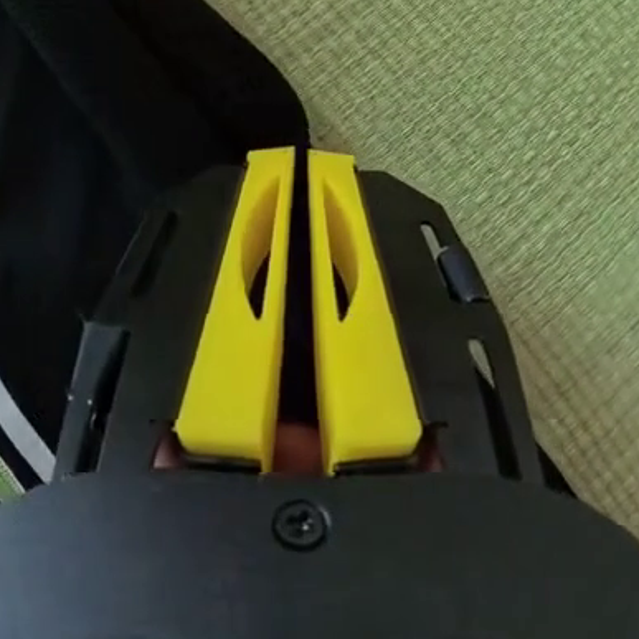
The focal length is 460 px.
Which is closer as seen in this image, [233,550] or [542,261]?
[233,550]

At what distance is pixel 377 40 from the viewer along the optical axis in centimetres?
22.6

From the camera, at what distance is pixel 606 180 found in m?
0.237

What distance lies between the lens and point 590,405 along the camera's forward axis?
0.868ft

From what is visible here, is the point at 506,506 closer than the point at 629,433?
Yes

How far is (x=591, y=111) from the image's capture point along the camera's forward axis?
9.00 inches

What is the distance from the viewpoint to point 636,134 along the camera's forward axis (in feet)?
0.755

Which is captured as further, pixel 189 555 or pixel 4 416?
pixel 4 416

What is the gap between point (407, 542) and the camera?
55 millimetres

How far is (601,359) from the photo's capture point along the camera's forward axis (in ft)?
0.849

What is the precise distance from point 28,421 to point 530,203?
0.311 m

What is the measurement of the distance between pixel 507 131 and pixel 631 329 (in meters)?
0.145

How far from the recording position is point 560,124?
23.1 centimetres

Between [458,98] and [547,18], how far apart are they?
8.1 centimetres

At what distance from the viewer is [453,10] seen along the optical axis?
0.220 metres

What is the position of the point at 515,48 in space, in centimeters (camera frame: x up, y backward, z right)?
(14.9, -22.3, 11.8)

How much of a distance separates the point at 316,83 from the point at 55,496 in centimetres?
23.8

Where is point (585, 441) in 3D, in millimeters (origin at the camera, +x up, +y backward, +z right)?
(-86, -269, 163)

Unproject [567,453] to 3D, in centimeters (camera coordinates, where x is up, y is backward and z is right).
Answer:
(-9.1, -27.1, 15.1)

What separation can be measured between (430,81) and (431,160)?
0.150 ft

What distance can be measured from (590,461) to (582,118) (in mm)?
212
